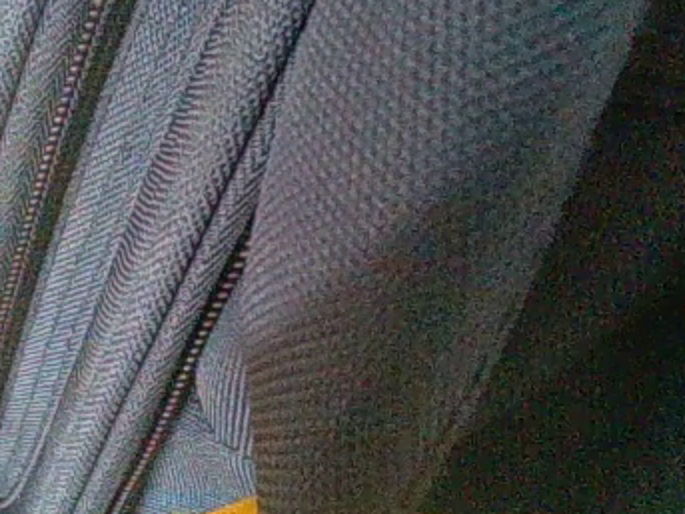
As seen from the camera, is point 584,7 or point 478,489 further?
point 478,489

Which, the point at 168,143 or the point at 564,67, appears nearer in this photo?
the point at 564,67

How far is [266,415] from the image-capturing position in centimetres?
6.2

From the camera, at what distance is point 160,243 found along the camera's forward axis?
8.4cm

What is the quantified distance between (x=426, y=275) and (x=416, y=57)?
1.4 centimetres

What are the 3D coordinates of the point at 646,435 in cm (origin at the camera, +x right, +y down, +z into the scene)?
(2.7, 1.6, 7.4)

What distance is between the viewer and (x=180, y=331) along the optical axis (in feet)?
0.291

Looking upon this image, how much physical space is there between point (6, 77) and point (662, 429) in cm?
8.0

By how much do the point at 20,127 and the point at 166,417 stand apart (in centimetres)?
4.0

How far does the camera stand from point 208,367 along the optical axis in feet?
0.297

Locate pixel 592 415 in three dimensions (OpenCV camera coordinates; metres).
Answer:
(0.023, 0.015, 0.076)

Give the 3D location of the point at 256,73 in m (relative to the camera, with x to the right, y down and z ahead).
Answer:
(-0.008, -0.016, 0.070)

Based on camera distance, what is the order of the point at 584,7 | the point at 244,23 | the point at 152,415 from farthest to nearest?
the point at 152,415
the point at 244,23
the point at 584,7

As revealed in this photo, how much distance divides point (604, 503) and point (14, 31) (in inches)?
3.16

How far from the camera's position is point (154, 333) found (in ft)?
0.295

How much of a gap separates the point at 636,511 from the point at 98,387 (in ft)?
0.206

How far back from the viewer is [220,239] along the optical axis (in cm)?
8.0

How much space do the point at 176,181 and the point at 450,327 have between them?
38mm

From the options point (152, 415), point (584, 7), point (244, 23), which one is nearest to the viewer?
point (584, 7)

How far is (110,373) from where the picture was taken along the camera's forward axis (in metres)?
0.096

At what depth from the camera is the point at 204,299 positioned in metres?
0.086

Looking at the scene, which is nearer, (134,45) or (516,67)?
(516,67)

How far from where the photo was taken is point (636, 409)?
7.4 cm
